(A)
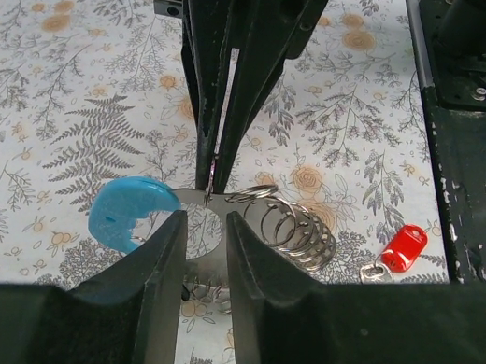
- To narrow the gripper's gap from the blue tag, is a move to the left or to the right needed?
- Left
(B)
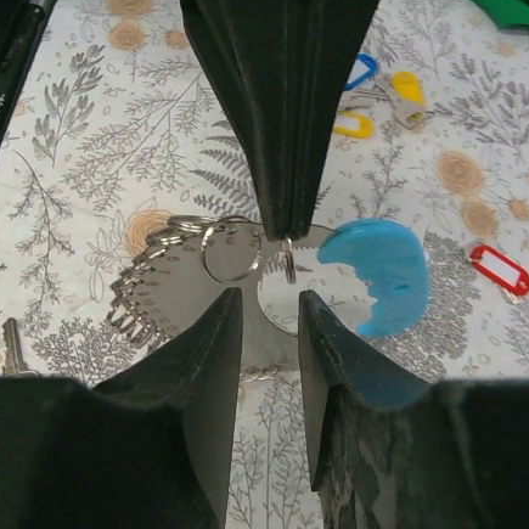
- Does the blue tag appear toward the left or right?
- Right
